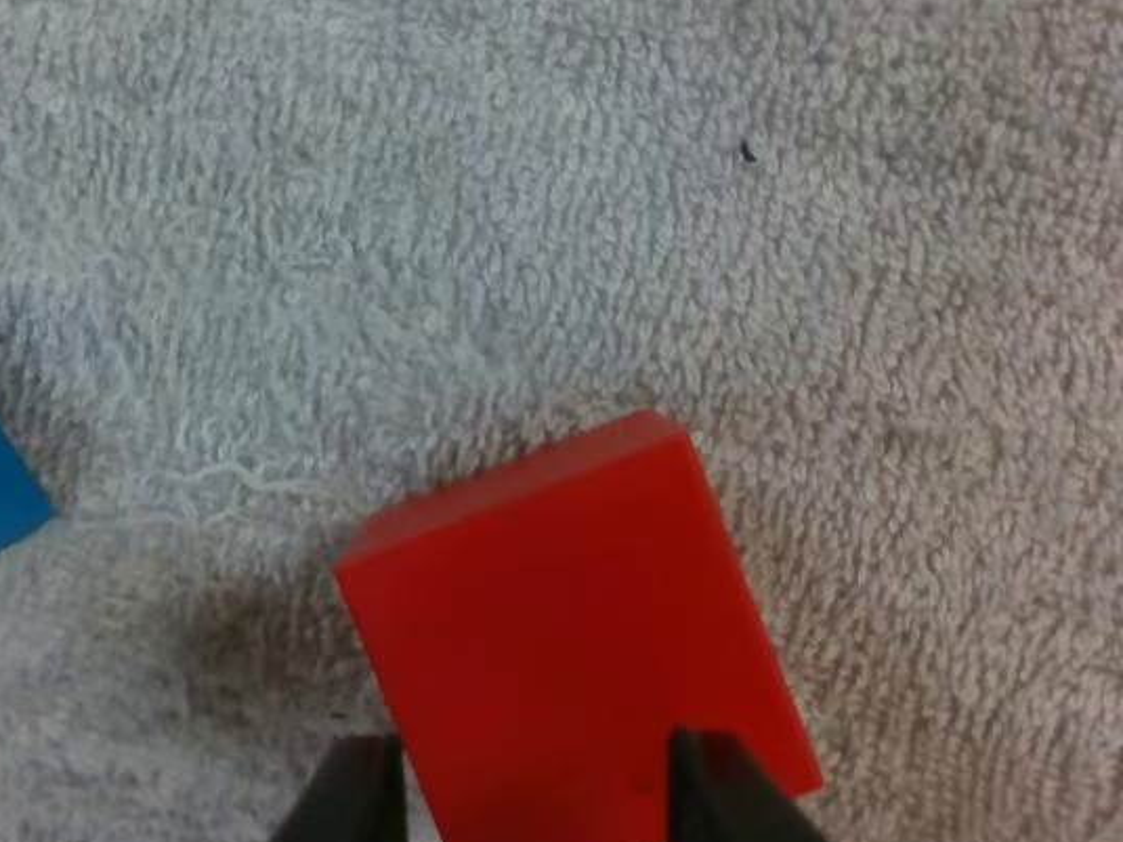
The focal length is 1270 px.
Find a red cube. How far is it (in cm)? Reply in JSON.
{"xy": [551, 607], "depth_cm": 13.5}
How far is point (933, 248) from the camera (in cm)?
16.2
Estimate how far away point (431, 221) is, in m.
0.164
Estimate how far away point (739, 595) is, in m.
0.135
